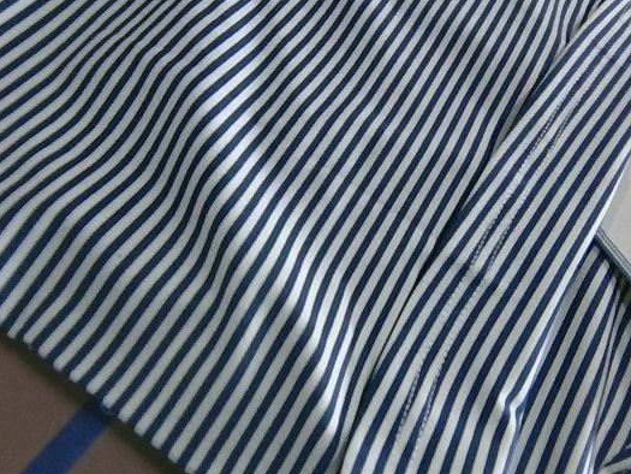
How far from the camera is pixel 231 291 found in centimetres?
18.1

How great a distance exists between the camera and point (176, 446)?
0.557ft

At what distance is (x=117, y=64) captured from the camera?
0.213m

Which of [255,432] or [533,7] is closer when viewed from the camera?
[255,432]

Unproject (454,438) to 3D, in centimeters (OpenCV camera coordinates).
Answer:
(4.5, 6.6, 18.0)

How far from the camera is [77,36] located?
216 mm

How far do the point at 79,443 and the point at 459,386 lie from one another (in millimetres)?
124

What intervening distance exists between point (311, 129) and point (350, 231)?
4.5cm

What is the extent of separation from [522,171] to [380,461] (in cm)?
13.3

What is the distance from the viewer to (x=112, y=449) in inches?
6.70

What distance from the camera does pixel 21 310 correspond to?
177 millimetres

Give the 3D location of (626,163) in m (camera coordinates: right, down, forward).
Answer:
(0.137, -0.033, 0.242)

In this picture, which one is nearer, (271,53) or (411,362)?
(411,362)

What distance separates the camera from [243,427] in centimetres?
17.4

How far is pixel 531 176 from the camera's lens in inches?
9.16

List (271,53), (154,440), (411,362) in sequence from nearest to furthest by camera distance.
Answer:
1. (154,440)
2. (411,362)
3. (271,53)

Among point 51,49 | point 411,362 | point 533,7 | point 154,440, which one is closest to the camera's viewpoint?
point 154,440

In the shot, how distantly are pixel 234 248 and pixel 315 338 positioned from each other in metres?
0.040

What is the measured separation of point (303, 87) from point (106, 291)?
112 millimetres

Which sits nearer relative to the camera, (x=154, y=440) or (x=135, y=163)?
(x=154, y=440)

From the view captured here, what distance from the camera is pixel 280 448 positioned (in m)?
0.174

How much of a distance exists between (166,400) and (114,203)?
0.068m

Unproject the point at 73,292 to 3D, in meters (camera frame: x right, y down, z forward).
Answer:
(-0.077, 0.018, 0.180)
